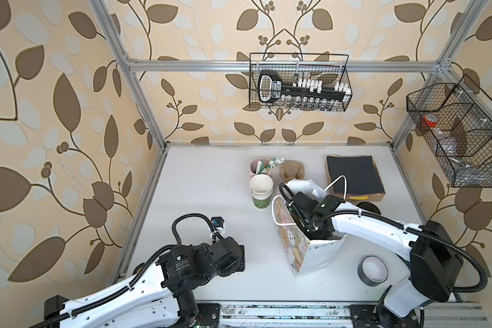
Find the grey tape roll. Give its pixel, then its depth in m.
(367, 282), 0.826 m
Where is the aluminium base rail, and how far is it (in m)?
(341, 314), 0.767 m
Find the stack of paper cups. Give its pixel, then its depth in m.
(260, 187), 0.967 m
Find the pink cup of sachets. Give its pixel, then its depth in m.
(257, 165), 0.900 m
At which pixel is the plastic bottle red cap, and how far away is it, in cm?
(444, 137), 70.3 cm
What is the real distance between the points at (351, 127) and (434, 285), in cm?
84.6
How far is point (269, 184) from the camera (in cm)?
91.4
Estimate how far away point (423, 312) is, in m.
0.71
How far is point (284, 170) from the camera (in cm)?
108.0
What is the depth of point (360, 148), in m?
1.22
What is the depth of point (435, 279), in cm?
43.3
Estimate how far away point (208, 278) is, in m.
0.55
